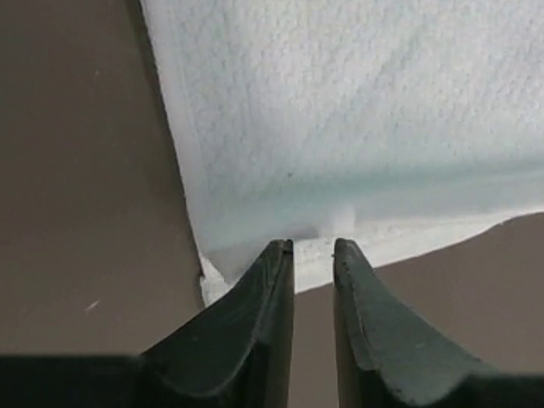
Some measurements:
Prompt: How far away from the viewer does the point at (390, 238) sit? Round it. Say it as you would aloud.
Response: twenty centimetres

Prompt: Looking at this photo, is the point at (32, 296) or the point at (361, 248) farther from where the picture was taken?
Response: the point at (361, 248)

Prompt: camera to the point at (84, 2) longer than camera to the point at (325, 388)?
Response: no

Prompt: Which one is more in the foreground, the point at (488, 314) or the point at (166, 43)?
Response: the point at (166, 43)

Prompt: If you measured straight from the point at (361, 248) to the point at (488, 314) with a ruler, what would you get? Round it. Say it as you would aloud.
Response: seven centimetres

